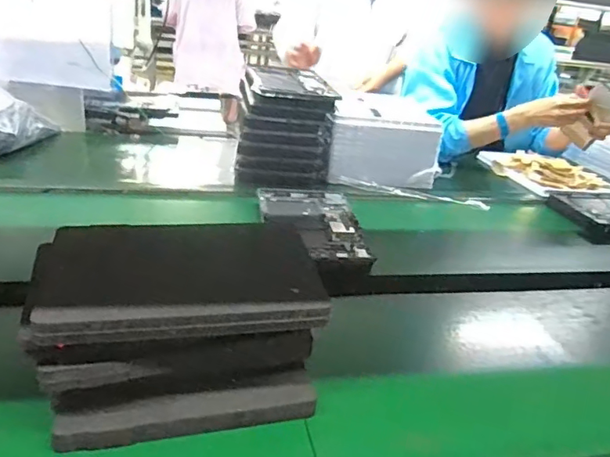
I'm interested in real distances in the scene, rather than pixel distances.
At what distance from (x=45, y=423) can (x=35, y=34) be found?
992 mm

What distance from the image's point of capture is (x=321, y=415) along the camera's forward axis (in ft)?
1.717

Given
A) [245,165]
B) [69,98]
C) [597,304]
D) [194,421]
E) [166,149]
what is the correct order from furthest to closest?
[166,149], [69,98], [245,165], [597,304], [194,421]

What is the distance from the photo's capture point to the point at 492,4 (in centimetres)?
122.6

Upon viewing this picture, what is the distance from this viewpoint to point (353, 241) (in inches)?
32.16

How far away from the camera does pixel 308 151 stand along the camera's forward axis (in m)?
1.040

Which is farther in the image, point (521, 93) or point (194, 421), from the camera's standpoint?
point (521, 93)

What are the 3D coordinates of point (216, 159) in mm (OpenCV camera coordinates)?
(-238, -187, 1394)

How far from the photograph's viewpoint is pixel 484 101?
1.344 metres

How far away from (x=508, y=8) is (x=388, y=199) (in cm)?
57.3

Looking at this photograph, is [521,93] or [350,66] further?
[350,66]

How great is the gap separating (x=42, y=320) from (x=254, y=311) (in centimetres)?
16.8

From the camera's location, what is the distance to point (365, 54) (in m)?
1.533

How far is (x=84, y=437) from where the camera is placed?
1.486 feet

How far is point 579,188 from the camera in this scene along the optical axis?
1153 mm

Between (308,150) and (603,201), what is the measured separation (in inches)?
24.97

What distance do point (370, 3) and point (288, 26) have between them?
0.782 ft

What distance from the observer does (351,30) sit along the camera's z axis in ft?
4.898

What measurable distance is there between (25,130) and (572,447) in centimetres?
105.2

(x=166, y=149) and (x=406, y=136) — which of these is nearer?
(x=406, y=136)

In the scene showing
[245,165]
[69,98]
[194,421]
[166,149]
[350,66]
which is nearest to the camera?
[194,421]

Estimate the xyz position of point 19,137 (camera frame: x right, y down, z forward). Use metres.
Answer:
(-0.558, -0.178, 1.010)

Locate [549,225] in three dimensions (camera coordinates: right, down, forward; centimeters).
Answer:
(49.6, -0.6, 105.2)
